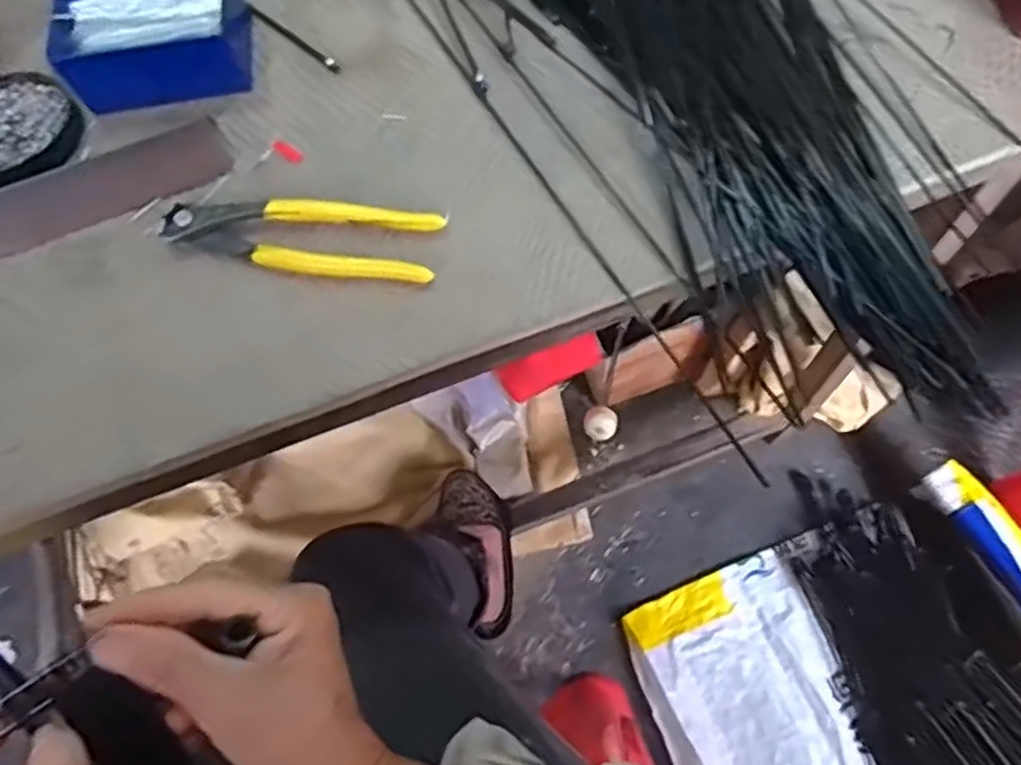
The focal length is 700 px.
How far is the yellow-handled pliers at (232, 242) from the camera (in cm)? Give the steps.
Opposite edges: (161, 239), (431, 269)
Actual size across the view ≈ 15.9 cm
Apparent size = √((431 − 161)² + (269 − 239)²) = 272 px
Depth = focal length × actual size ÷ apparent size = 700 × 15.9 ÷ 272 = 40.9 cm
